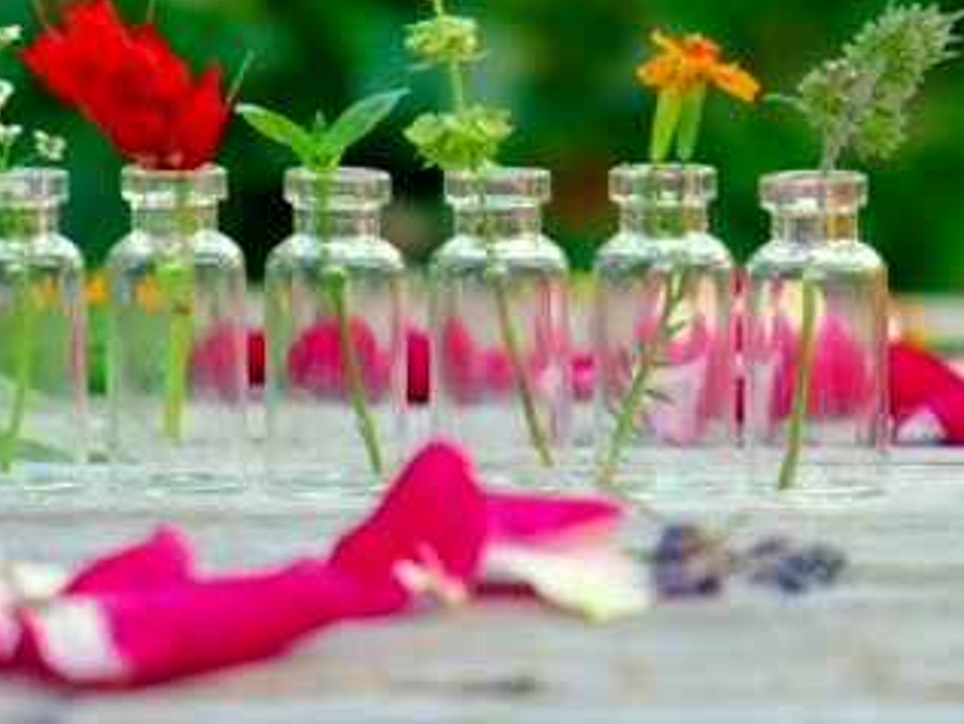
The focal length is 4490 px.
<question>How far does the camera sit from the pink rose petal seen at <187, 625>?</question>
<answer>That's 591 millimetres.</answer>
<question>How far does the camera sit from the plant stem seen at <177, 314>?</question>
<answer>That's 705 millimetres.</answer>
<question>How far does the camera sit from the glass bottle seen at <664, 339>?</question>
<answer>That's 690 millimetres.</answer>
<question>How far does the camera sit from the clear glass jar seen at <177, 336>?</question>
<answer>That's 704 millimetres.</answer>
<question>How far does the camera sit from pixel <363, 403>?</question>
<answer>That's 695 millimetres.</answer>
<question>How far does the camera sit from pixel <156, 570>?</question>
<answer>That's 612 millimetres.</answer>
